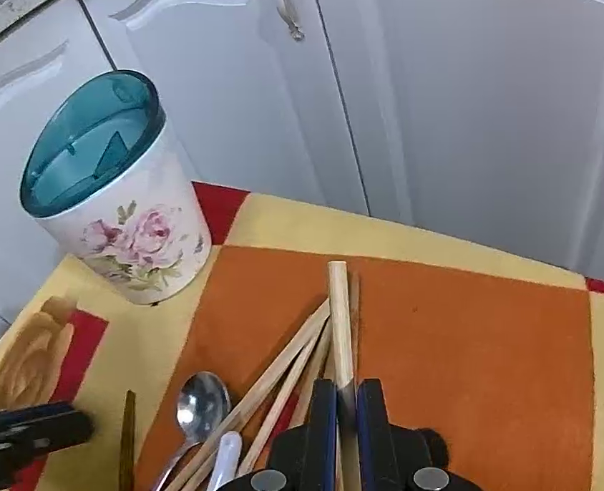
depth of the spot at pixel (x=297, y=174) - 77.0 cm
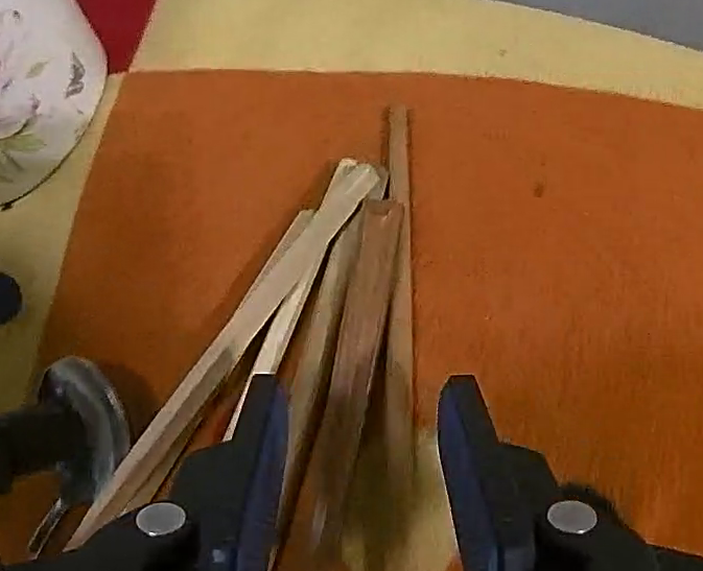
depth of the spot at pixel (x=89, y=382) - 16.3 cm
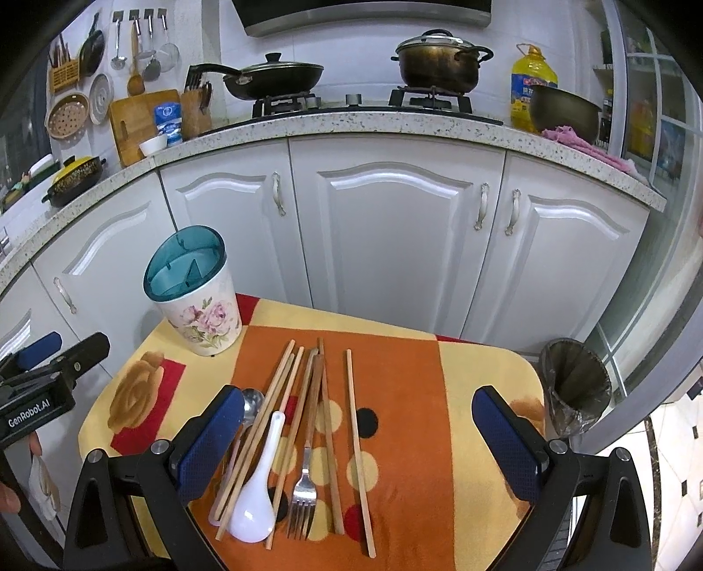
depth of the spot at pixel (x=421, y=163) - 45.8 cm
